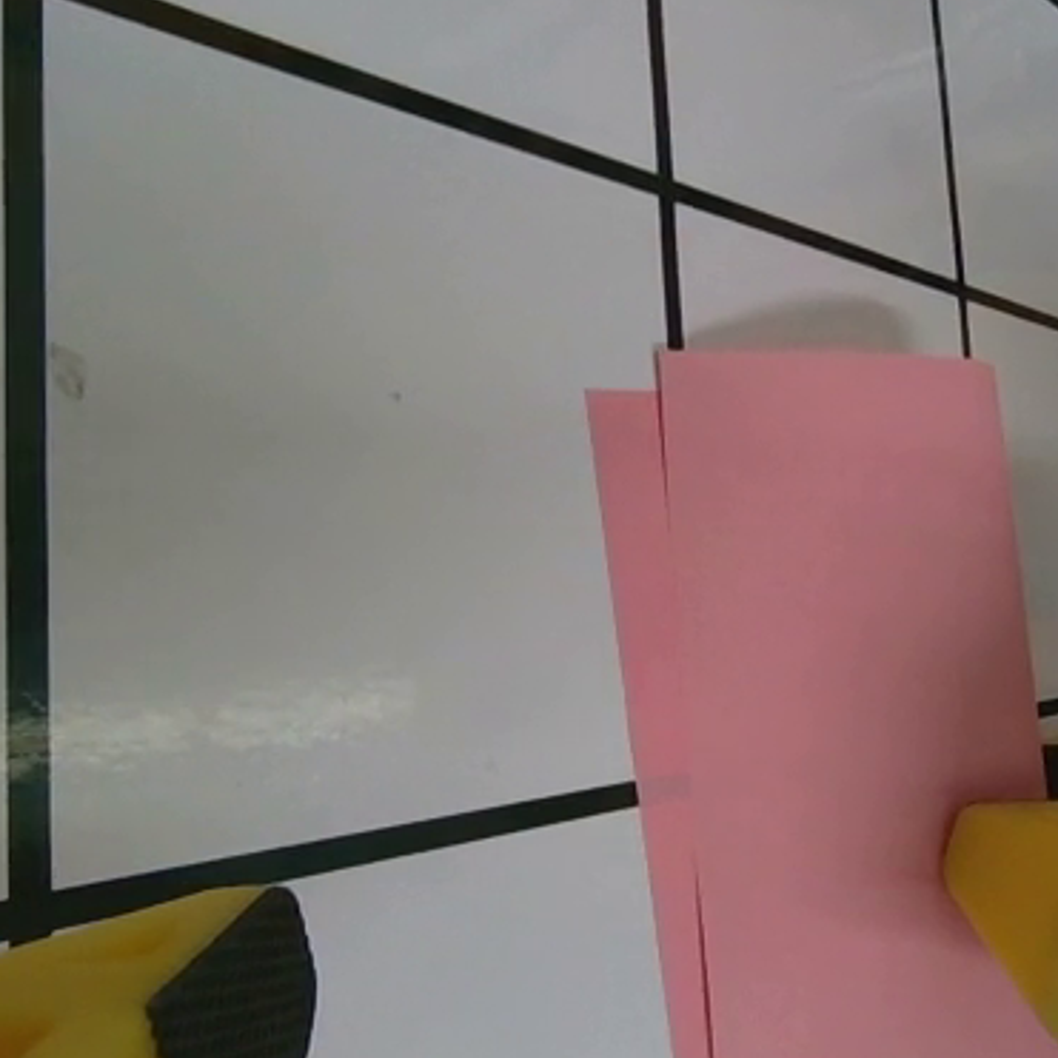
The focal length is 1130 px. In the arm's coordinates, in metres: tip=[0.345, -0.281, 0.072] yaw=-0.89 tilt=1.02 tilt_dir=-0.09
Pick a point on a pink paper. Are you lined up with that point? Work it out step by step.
Pink paper: at (854, 697)
Where the gripper would land if lowered vertically: (315, 885)
Gap right in the image: about 0.096 m
Gap up in the image: about 0.025 m
Image right, in the arm's axes = (cos(yaw), sin(yaw)) = (cos(-0.89), sin(-0.89)) = (0.629, -0.777)
Image up, in the arm's axes = (-sin(yaw), cos(yaw)) = (0.777, 0.629)
Move = gap right * image right + gap up * image up = 0.096 * (0.629, -0.777) + 0.025 * (0.777, 0.629) = (0.080, -0.059) m
New position = tip + move = (0.345, -0.281) + (0.080, -0.059) = (0.425, -0.340) m
Distance to move = sqrt(0.080^2 + (-0.059)^2) = 0.099 m
Lined up (within 0.02 m)? 0.099 >= 0.02, so no
